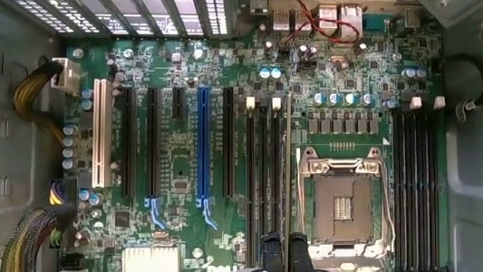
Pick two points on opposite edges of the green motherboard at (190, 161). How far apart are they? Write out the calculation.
True size ≈ 27.4 cm
Opposite edges: (65, 170), (395, 147)
Size in the image = √((395 - 65)² + (170 - 147)²) = 331 px
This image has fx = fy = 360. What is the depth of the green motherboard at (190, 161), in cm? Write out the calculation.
Depth = focal length · true size / size in the image = 360 · 27.4 / 331 = 29.8 cm
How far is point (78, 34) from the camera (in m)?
0.286
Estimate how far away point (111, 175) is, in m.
0.290
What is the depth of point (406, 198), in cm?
29.8
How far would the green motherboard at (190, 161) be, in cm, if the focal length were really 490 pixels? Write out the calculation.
Depth = focal length · true size / size in the image = 490 · 27.4 / 331 = 40.6 cm
